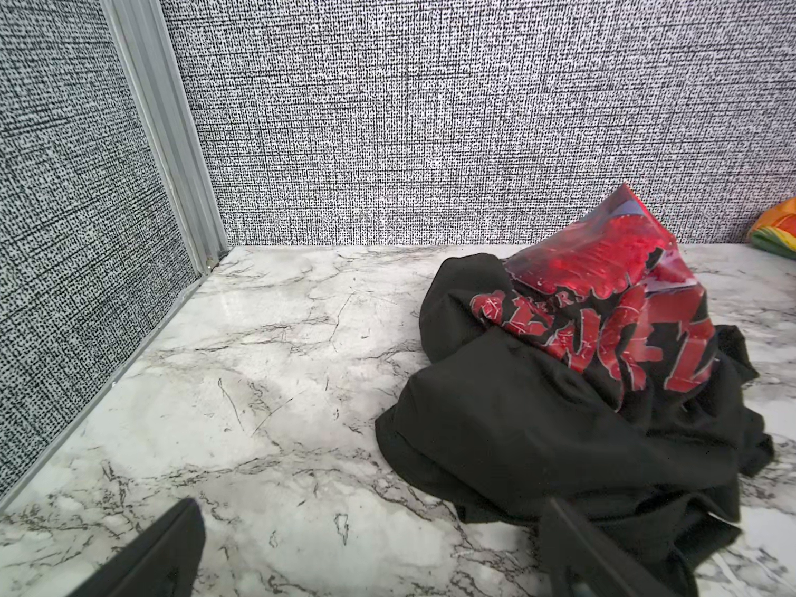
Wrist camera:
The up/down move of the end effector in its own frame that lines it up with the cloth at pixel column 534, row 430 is 3.3 cm down.
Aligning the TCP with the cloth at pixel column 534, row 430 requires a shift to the right.
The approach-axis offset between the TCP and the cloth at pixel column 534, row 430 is 6.4 cm.
